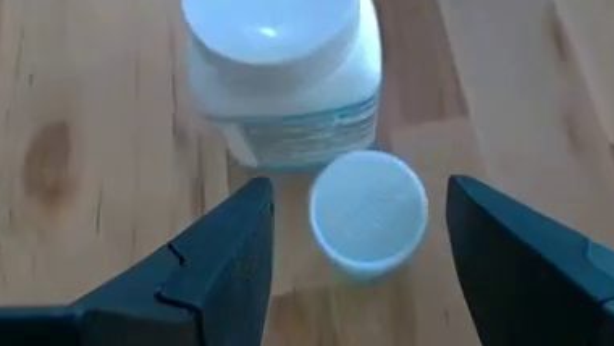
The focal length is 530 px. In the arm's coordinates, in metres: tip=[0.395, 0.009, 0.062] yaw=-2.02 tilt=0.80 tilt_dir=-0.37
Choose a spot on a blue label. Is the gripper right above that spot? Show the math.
Blue label: at (306, 136)
Where the gripper would land: (367, 209)
Offset right in the picture ≈ -0.017 m
Offset up in the picture ≈ 0.025 m
Picture right, in the arm's axes = (cos(yaw), sin(yaw)) = (cos(-2.02), sin(-2.02)) = (-0.434, -0.901)
Picture up, in the arm's axes = (-sin(yaw), cos(yaw)) = (0.901, -0.434)
Move = offset right · picture right + offset up · picture up = -0.017 · (-0.434, -0.901) + 0.025 · (0.901, -0.434) = (0.030, 0.004) m
New position = tip + move = (0.395, 0.009) + (0.030, 0.004) = (0.425, 0.013) m
Distance to move = √(0.030² + 0.004²) = 0.030 m
Lined up (within 0.02 m)? 0.030 ≥ 0.02, so no
